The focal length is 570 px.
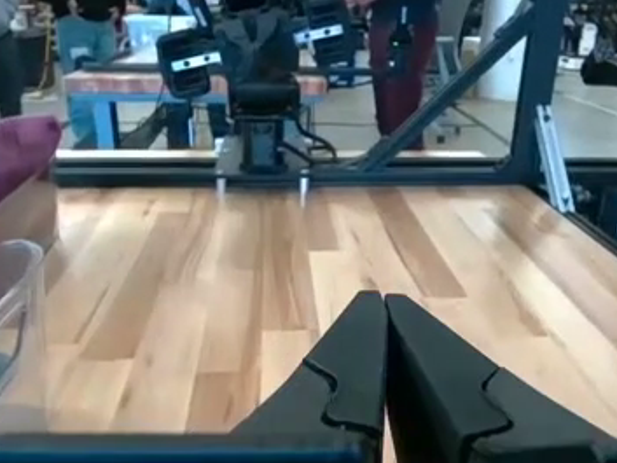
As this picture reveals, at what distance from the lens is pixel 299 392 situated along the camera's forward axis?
6.8 centimetres

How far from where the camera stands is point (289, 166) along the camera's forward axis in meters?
0.78

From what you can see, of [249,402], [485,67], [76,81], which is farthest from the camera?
[76,81]

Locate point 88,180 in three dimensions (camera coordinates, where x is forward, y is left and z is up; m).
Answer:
(0.766, 0.291, 0.067)

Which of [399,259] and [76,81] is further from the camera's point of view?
[76,81]

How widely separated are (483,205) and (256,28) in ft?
1.18

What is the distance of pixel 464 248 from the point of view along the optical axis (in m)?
0.58

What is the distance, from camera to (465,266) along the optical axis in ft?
1.80

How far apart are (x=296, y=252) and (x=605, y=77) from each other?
2.427 ft

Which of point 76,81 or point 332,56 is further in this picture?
point 76,81

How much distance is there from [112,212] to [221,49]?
9.38 inches

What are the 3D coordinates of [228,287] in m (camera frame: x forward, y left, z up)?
(0.506, 0.070, -0.049)

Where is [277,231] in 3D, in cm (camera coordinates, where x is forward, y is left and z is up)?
(62.6, 3.4, 0.0)

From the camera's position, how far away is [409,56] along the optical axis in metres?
1.91

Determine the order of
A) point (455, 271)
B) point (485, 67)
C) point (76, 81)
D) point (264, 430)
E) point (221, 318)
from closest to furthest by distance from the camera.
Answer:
1. point (264, 430)
2. point (221, 318)
3. point (455, 271)
4. point (485, 67)
5. point (76, 81)

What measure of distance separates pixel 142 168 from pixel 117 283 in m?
0.31

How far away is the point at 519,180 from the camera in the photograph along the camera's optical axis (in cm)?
79.2

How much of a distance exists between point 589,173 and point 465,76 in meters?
0.25

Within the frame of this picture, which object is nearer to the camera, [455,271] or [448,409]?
[448,409]

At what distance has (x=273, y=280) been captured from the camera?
52.1 cm

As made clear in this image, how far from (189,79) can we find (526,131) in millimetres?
462

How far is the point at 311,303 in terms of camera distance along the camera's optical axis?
484mm

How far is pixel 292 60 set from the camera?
0.57m
